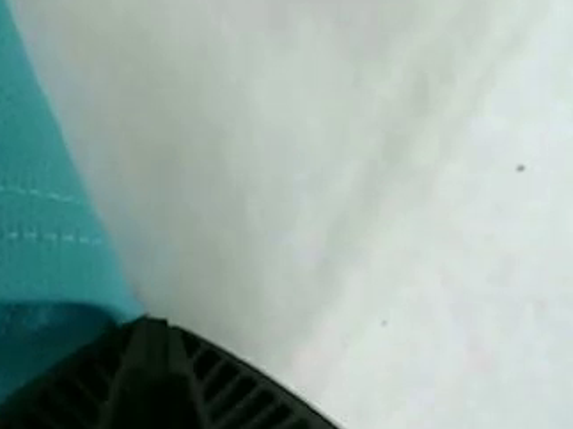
### Report the depth value at the point at (x=236, y=385). (in centimetres)
10.7

### I'd like to know the distance between the point at (x=31, y=77) and the point at (x=236, y=385). (in centimetres)
5.3

### How far away does the point at (x=31, y=77) sit from the point where this was shot, in centimetres?
11.4

### Looking at this photo, what's the depth of the point at (x=98, y=41), in centimetres?
12.2

